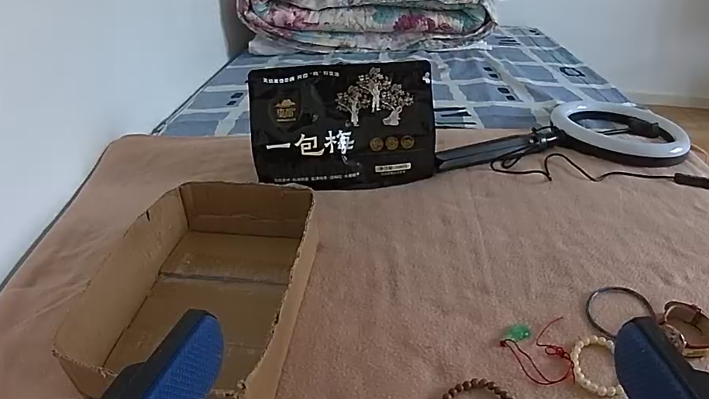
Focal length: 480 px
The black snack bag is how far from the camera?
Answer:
59.3 centimetres
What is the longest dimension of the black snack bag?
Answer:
23.3 centimetres
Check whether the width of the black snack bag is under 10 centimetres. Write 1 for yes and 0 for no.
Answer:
0
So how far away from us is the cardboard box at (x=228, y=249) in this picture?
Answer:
47.1 centimetres
